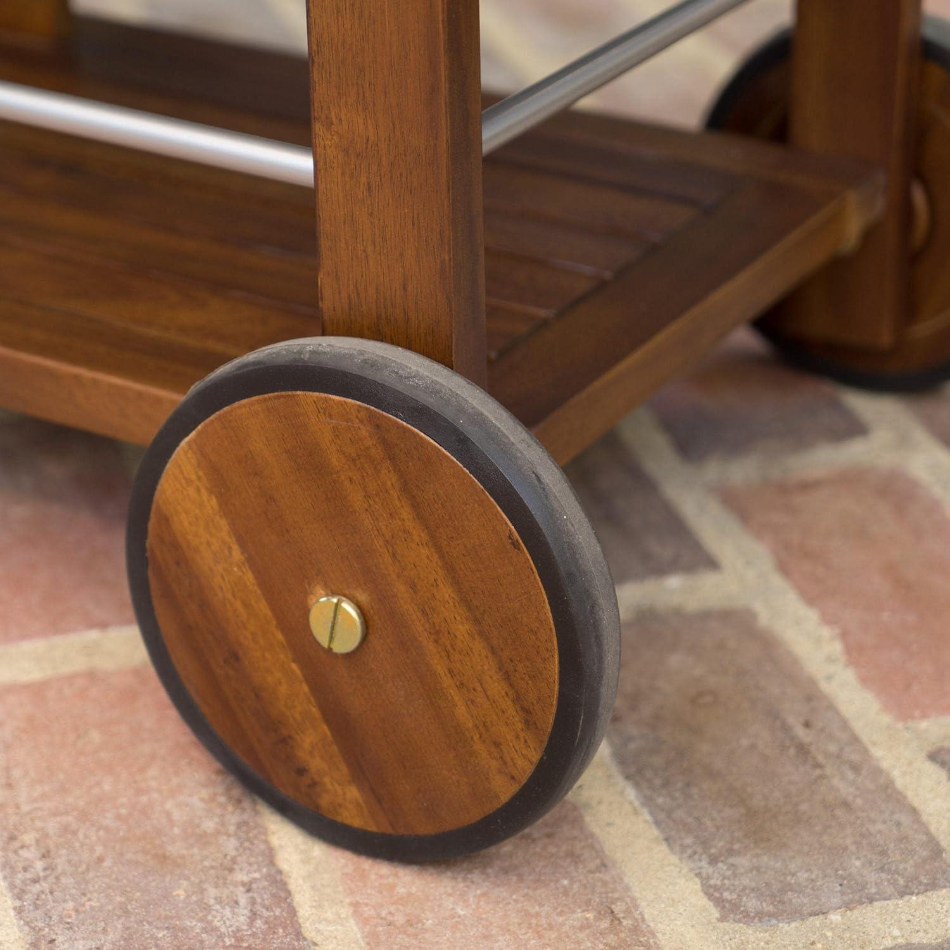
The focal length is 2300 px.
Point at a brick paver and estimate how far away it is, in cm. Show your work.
Location: (633, 517)
Endpoints: (585, 452), (676, 572)
Size in the image = sqrt((676 - 585)^2 + (572 - 452)^2) = 151 px
True size: about 7.4 cm
Distance from the camera = focal length * true size / size in the image = 2300 * 7.4 / 151 = 112.7 cm
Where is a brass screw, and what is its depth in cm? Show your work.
Location: (337, 623)
Endpoints: (318, 600), (356, 647)
Size in the image = sqrt((356 - 318)^2 + (647 - 600)^2) = 60 px
True size: about 2.3 cm
Distance from the camera = focal length * true size / size in the image = 2300 * 2.3 / 60 = 88.2 cm
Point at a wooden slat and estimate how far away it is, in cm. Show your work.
Location: (665, 313)
Endpoints: (517, 415), (845, 196)
Size in the image = sqrt((845 - 517)^2 + (415 - 196)^2) = 394 px
True size: about 17.6 cm
Distance from the camera = focal length * true size / size in the image = 2300 * 17.6 / 394 = 102.7 cm
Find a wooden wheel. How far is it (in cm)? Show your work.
Location: (391, 565)
Endpoints: (212, 375), (535, 816)
Size in the image = sqrt((535 - 212)^2 + (816 - 375)^2) = 547 px
True size: about 20.5 cm
Distance from the camera = focal length * true size / size in the image = 2300 * 20.5 / 547 = 86.2 cm
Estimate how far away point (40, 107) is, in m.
0.935
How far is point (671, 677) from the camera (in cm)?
101.2
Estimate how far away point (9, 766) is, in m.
0.958
